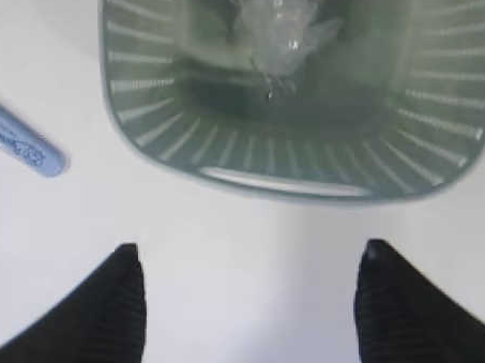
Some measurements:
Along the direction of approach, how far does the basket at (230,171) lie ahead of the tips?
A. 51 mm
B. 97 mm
B. 97 mm
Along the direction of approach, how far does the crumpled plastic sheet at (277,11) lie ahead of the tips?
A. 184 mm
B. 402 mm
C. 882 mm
A. 184 mm
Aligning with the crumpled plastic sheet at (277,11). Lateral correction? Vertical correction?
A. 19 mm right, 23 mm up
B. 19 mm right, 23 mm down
A. 19 mm right, 23 mm up
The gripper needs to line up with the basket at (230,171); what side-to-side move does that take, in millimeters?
6 mm left
